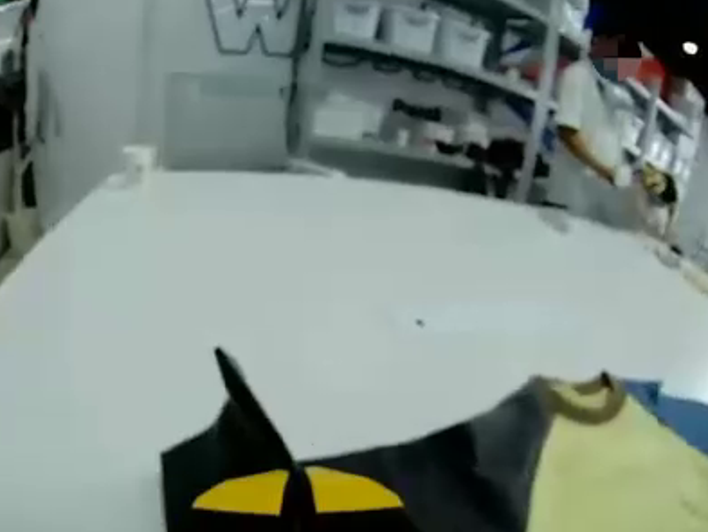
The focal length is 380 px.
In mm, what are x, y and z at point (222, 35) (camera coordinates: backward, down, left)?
(-2019, -1501, 764)

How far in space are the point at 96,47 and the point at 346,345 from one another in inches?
90.46

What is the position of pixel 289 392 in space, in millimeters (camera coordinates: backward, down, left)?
(-276, 96, 48)

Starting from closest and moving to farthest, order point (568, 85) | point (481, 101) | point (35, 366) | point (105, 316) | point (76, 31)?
1. point (35, 366)
2. point (105, 316)
3. point (568, 85)
4. point (76, 31)
5. point (481, 101)

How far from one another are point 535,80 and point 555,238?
1.997m

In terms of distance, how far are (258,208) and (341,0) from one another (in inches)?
66.78

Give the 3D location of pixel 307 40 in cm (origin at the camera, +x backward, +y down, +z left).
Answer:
(-209.1, -141.9, 23.5)

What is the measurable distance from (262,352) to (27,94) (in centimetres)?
218.6

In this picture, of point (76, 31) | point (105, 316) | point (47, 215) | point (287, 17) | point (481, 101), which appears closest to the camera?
point (105, 316)

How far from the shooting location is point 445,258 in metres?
0.572

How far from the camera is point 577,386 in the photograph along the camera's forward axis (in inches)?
13.34

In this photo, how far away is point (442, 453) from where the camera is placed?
0.241 meters

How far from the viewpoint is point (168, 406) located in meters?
0.234

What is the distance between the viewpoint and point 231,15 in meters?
1.980

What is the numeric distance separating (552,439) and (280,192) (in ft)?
2.064

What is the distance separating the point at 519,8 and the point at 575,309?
2.382 metres

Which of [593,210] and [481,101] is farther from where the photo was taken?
[481,101]

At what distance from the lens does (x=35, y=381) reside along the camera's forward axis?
0.210 meters

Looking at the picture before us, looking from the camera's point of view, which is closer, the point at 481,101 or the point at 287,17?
the point at 287,17

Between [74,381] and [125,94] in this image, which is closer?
[74,381]

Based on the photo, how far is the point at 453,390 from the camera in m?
0.313

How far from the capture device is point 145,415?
0.724ft

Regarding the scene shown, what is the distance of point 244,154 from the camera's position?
1281 mm
